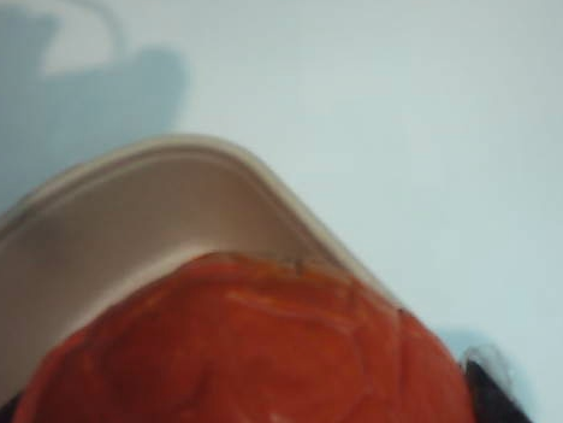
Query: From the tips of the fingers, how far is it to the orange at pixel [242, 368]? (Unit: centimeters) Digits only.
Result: 3.2
